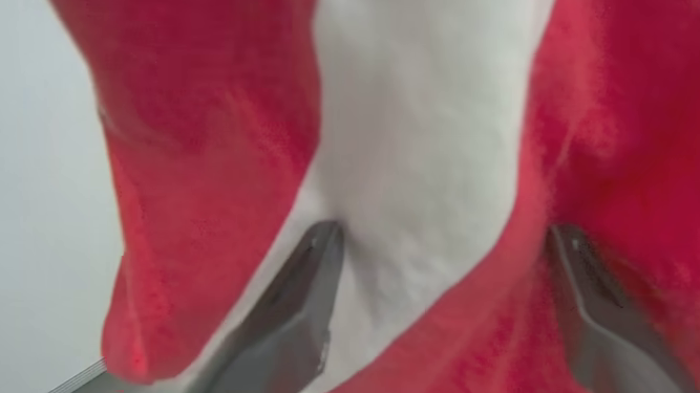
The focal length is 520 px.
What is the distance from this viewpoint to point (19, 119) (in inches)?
16.91

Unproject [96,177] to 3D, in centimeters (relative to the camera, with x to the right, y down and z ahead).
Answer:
(-22.1, -1.6, 48.6)

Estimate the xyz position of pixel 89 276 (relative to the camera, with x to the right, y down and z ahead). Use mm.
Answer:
(-243, 76, 522)

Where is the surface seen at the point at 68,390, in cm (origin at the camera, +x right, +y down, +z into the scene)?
(-28.7, 20.0, 56.8)

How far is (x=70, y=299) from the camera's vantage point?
52.2cm

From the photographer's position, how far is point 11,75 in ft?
1.36

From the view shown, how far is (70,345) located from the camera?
1.788 feet

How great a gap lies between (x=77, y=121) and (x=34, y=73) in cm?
4.8

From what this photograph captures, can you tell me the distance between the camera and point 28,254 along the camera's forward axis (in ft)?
1.57

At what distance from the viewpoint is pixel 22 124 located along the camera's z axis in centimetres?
43.3

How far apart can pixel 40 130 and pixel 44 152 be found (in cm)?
2.0

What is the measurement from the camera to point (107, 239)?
0.52 metres

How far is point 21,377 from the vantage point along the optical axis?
1.724 feet

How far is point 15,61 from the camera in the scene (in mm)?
411
